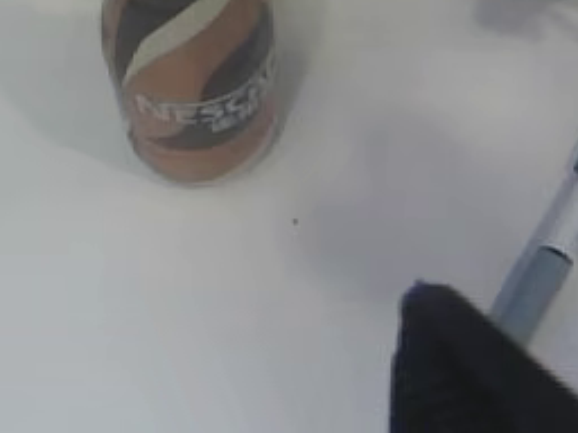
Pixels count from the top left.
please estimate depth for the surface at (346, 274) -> 0.395 metres.
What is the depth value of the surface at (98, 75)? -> 0.425 metres.
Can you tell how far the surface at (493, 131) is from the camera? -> 0.416 metres.
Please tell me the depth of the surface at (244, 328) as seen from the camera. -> 0.387 metres.
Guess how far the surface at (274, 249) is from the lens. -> 0.398 metres.
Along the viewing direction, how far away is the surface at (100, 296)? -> 0.391 metres.
